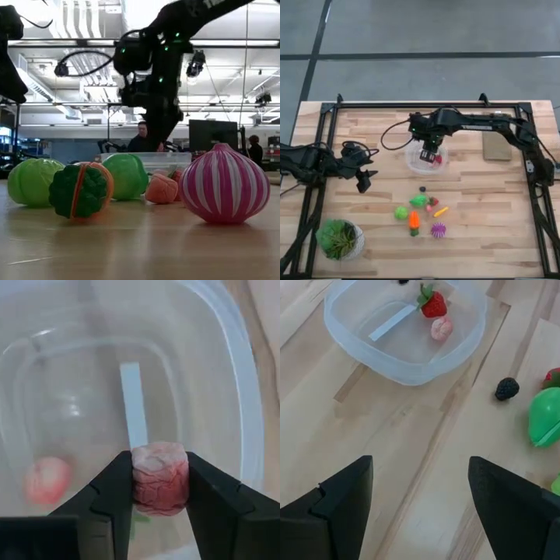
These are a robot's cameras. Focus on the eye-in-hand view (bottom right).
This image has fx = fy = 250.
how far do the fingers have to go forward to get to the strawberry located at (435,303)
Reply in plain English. The fingertips would draw level with the strawberry located at (435,303) after a forward move of 25 centimetres.
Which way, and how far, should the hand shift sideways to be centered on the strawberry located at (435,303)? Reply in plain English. Measured left/right from the fingertips, the strawberry located at (435,303) sits 3 centimetres right.
